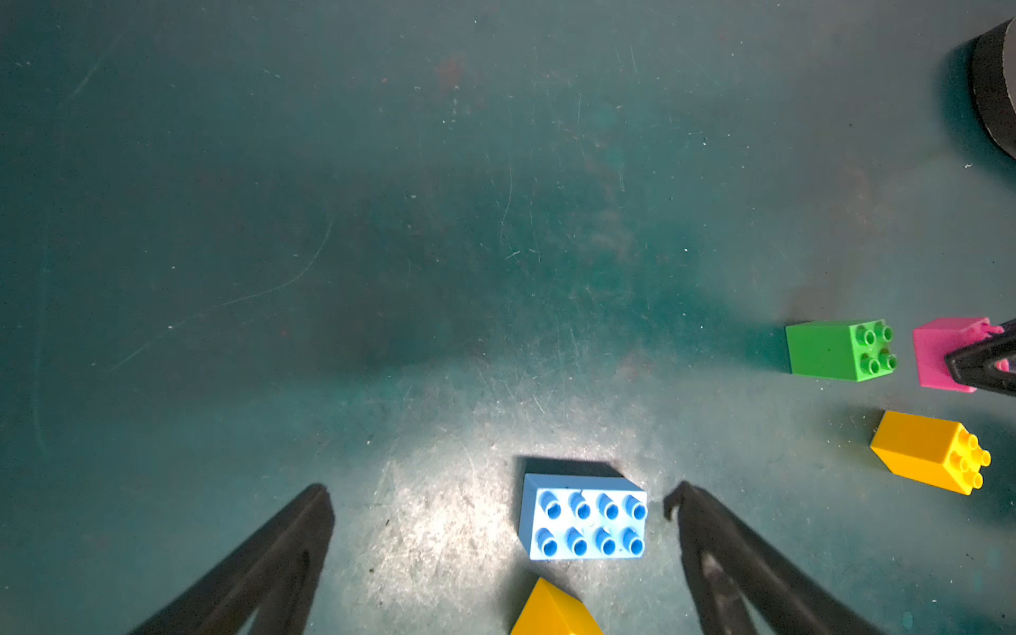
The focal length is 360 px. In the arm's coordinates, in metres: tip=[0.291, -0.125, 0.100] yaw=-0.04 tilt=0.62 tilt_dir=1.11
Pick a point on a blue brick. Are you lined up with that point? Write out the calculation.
Blue brick: at (583, 517)
Spot straight below the gripper: (454, 432)
Offset right in the picture ≈ 0.060 m
Offset up in the picture ≈ -0.038 m
Picture right, in the arm's axes = (cos(yaw), sin(yaw)) = (cos(-0.04), sin(-0.04)) = (0.999, -0.040)
Picture up, in the arm's axes = (-sin(yaw), cos(yaw)) = (0.040, 0.999)
Move = offset right · picture right + offset up · picture up = 0.060 · (0.999, -0.040) + (-0.038) · (0.040, 0.999) = (0.058, -0.040) m
New position = tip + move = (0.291, -0.125) + (0.058, -0.040) = (0.349, -0.165) m
Distance to move = √(0.058² + (-0.040)²) = 0.070 m
Lined up (within 0.02 m)? 0.070 ≥ 0.02, so no
